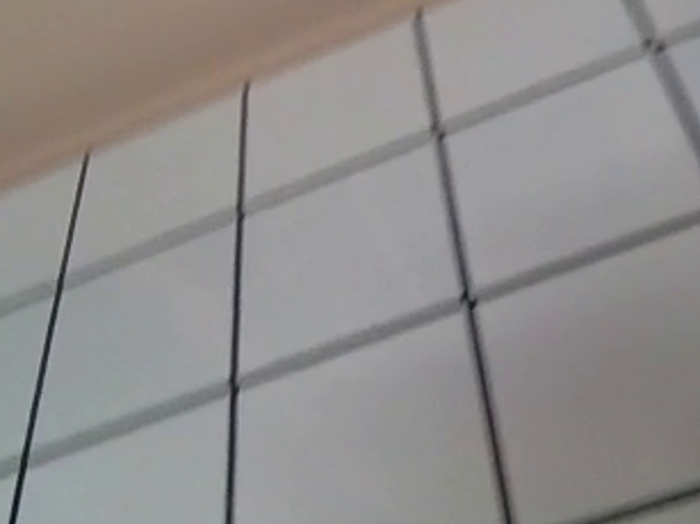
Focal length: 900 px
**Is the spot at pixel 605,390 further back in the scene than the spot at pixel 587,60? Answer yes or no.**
no

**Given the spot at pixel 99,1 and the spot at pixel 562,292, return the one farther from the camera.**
the spot at pixel 99,1

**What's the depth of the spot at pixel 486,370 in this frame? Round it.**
31 centimeters

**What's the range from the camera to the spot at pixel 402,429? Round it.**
31 centimeters

